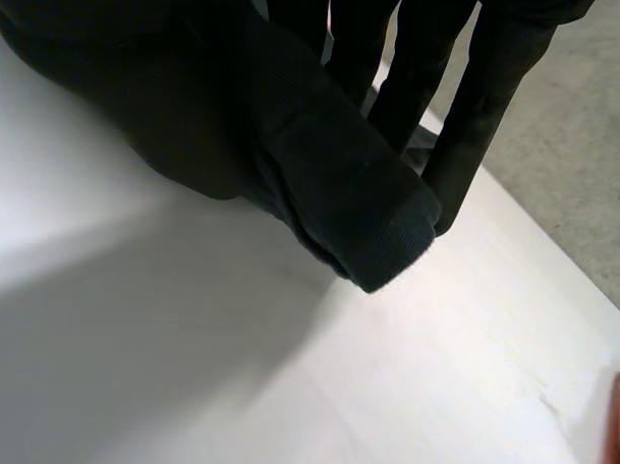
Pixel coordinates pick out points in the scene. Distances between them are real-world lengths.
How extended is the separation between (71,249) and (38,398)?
50mm

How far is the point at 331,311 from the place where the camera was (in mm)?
200

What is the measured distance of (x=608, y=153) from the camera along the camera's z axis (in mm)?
538

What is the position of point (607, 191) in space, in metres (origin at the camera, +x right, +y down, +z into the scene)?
(0.412, -0.056, 0.555)

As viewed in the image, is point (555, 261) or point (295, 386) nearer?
point (295, 386)

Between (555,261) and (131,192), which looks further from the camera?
(555,261)

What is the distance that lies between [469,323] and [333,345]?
0.137 meters

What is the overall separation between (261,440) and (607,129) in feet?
1.979

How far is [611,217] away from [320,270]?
54.9 centimetres

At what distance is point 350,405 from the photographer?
0.174 meters

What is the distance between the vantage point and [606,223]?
0.570 meters

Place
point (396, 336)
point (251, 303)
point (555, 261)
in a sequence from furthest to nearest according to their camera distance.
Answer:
1. point (555, 261)
2. point (396, 336)
3. point (251, 303)

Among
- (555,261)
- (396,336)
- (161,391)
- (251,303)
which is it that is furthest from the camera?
(555,261)

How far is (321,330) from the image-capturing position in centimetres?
18.9

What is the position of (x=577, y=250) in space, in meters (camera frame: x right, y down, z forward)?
(0.401, 0.028, 0.601)

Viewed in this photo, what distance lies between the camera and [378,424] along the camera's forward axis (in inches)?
7.02

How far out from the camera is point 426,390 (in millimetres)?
211

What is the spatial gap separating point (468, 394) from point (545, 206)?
18.50 inches

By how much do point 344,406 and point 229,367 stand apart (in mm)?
55

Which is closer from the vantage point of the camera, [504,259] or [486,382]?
[486,382]

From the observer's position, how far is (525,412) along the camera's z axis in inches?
10.17

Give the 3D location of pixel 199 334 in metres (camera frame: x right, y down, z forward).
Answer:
(-0.042, 0.038, 0.151)

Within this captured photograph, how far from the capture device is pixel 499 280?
361 millimetres
